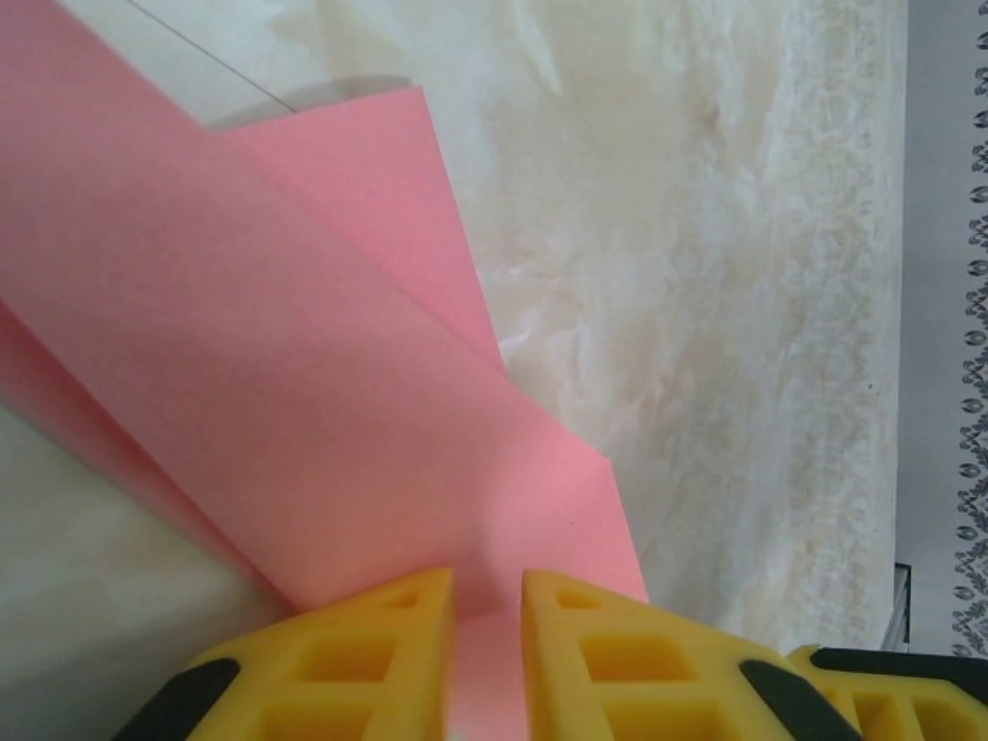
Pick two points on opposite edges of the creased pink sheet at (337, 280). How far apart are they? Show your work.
Physical size ~ 6.3 cm
Endpoints: (165, 516), (437, 145)
Size in pixels = sqrt((437 - 165)**2 + (516 - 145)**2) = 460 px
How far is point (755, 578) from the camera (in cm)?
23.0
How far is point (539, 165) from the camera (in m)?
0.117
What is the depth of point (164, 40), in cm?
6.5
